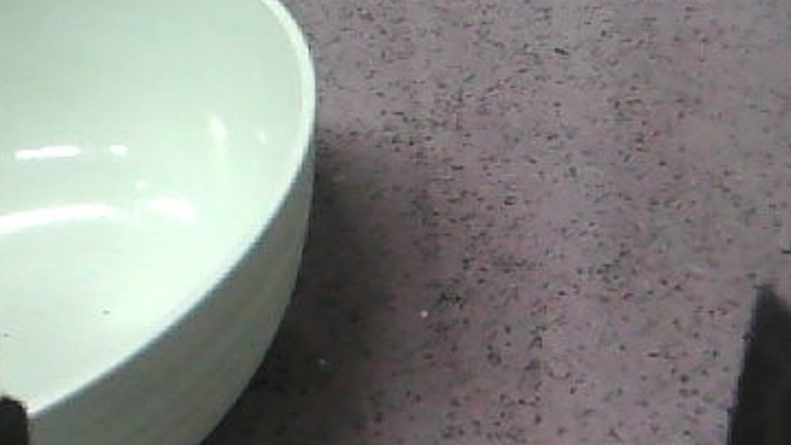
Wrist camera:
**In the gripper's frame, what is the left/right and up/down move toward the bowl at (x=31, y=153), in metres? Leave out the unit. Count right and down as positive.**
-0.114, 0.069

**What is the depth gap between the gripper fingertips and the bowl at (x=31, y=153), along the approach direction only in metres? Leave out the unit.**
0.246

